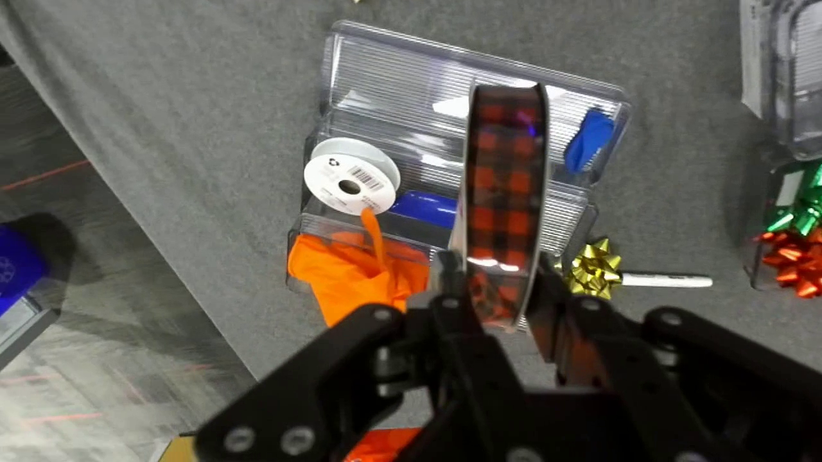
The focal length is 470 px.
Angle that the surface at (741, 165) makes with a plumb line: 90°
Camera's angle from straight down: 36°
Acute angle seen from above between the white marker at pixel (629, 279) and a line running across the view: 6°
